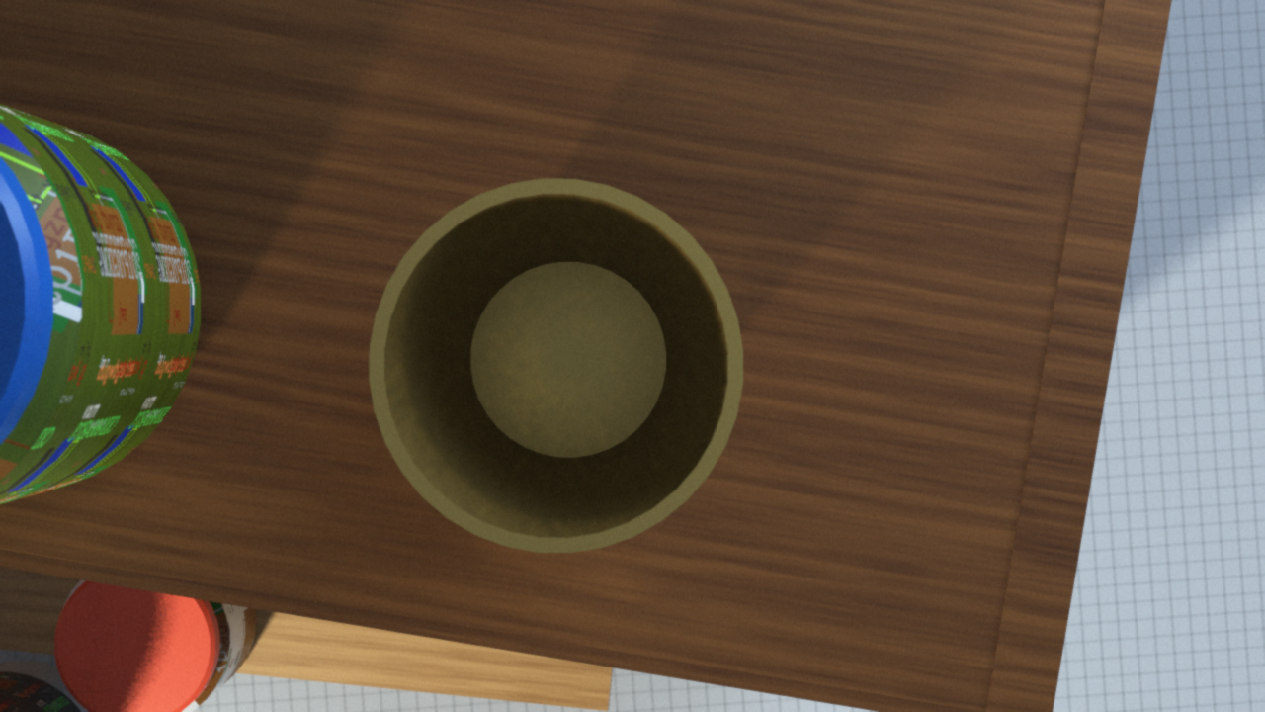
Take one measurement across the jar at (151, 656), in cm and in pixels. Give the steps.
Physical span ≈ 8.2 cm
Edge pixels: (54, 640), (237, 670)
Span in pixels = √((237 − 54)² + (670 − 640)²) = 185 px
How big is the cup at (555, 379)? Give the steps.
Physical span ≈ 7.3 cm
Edge pixels: (555, 179), (555, 552)
Span in pixels = 552 − 179 = 373 px
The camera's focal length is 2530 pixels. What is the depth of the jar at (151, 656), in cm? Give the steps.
Depth = focal length × physical span / span in pixels = 2530 × 8.2 / 185 = 112.1 cm
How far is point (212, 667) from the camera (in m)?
1.05
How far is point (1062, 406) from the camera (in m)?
0.59
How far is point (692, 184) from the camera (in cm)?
59.0
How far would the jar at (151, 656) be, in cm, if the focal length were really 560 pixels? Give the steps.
Depth = focal length × physical span / span in pixels = 560 × 8.2 / 185 = 24.8 cm
